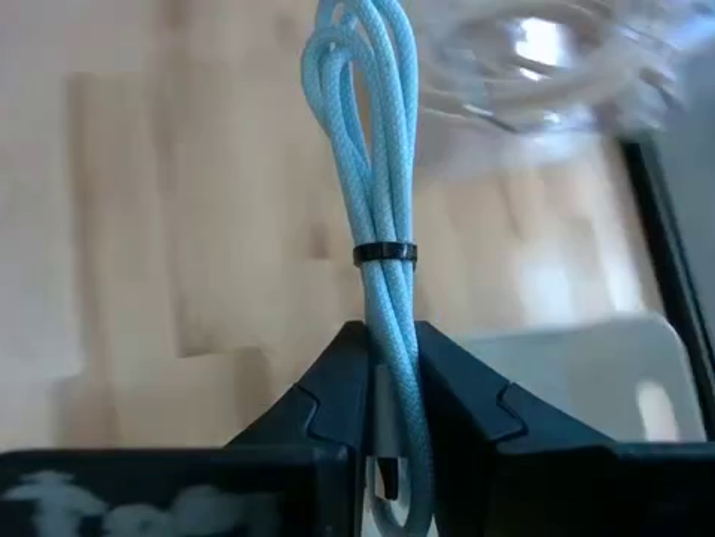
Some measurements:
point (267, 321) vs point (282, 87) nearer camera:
Point (267, 321).
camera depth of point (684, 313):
37.0 cm.
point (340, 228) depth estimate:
28.4 cm.
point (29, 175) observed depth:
22.7 cm.
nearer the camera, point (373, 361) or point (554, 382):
Point (373, 361).
